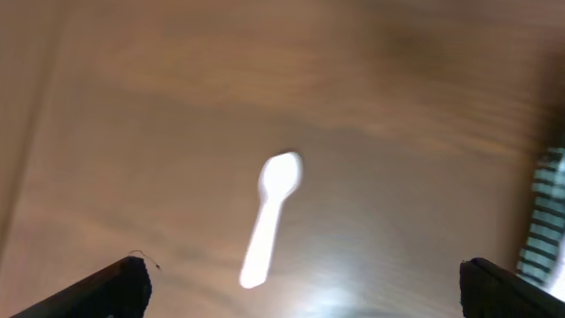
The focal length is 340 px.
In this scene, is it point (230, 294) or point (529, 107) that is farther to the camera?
point (230, 294)

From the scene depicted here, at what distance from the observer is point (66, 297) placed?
6.9cm

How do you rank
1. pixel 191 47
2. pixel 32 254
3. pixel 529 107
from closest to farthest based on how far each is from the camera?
pixel 529 107 < pixel 191 47 < pixel 32 254

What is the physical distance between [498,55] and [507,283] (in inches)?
13.89

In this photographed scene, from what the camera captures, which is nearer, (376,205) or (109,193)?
(376,205)

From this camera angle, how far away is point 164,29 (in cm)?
46.7

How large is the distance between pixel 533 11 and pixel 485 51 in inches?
2.41

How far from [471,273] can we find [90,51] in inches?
22.15

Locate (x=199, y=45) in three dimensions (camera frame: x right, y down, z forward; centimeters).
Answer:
(-10.9, -15.0, 45.0)

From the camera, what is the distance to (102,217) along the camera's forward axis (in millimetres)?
478

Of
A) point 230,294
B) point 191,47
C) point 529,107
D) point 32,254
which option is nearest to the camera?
point 529,107

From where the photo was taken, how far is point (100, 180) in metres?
0.483

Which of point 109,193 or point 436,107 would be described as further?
point 109,193

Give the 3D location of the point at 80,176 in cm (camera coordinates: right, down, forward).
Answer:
(-28.7, 2.4, 49.3)

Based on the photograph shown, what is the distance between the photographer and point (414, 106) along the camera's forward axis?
0.366 m

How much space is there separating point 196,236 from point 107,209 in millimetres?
141

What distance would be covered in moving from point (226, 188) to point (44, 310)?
1.188 feet

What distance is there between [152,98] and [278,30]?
7.61 inches

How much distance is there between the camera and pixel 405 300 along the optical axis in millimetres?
358

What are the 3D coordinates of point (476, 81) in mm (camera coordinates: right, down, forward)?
(207, -83, 350)

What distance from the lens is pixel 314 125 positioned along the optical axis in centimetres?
39.8

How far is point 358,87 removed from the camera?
0.386 m

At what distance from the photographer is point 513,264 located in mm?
329
